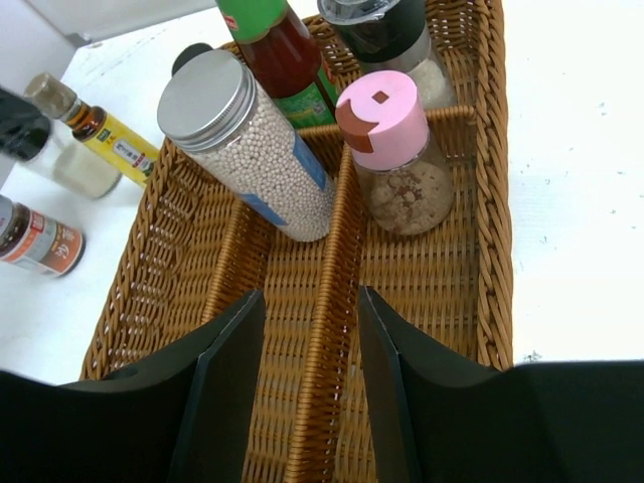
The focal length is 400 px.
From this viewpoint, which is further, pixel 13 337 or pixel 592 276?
pixel 13 337

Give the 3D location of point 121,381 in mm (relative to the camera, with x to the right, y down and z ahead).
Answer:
(-33, 22, 64)

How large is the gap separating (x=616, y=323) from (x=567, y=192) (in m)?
0.092

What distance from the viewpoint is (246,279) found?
309 mm

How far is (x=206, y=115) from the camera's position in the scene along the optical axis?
20.2 cm

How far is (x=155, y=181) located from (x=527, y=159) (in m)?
0.309

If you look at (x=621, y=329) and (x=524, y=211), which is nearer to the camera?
(x=621, y=329)

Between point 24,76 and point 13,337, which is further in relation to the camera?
point 24,76

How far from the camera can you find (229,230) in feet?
0.974

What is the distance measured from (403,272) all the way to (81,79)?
642 millimetres

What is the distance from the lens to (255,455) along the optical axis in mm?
277

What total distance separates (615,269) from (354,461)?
202 mm

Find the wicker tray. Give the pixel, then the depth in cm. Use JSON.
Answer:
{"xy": [488, 201], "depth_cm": 22.9}

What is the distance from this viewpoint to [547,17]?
0.333 metres

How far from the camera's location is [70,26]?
0.705m

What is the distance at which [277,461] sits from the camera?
0.269 meters

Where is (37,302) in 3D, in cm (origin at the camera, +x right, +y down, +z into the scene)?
(-33.1, 6.6, 45.3)

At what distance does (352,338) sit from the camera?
0.278 metres
